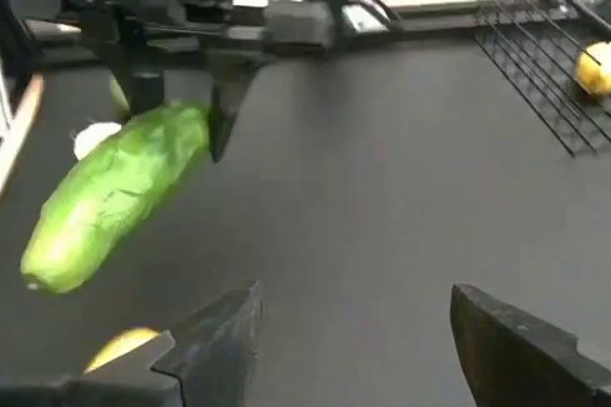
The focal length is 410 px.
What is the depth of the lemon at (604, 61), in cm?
44.1
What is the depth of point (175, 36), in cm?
24.1
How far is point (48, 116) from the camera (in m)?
0.425
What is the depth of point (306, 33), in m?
0.218
